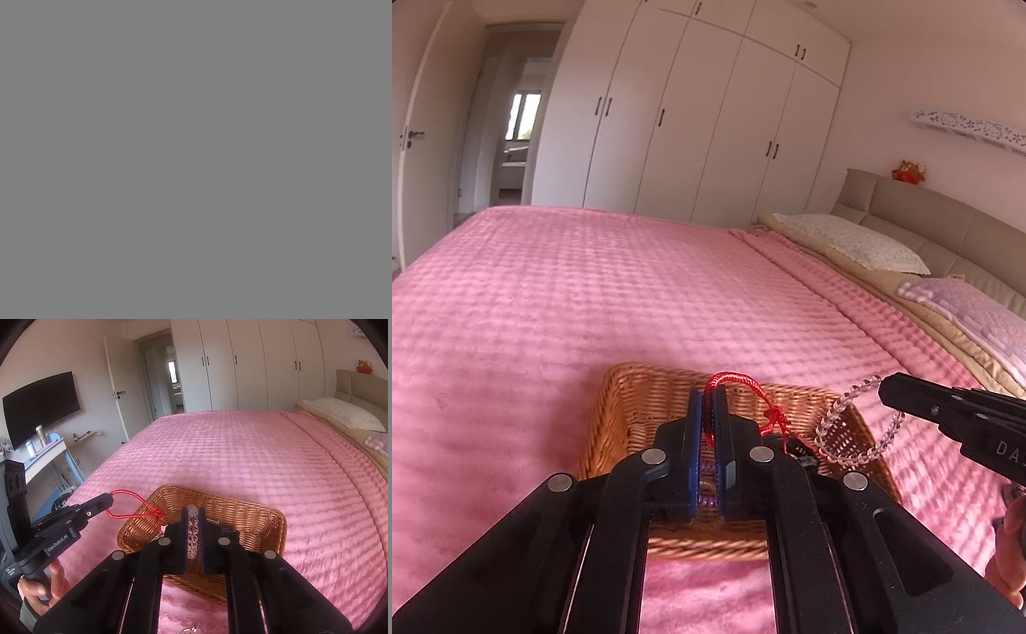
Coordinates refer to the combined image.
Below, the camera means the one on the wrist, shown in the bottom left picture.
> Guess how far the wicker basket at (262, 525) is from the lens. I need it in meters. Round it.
about 0.27 m
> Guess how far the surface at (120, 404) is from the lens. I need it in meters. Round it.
about 1.85 m
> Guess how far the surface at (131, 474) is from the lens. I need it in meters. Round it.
about 0.53 m
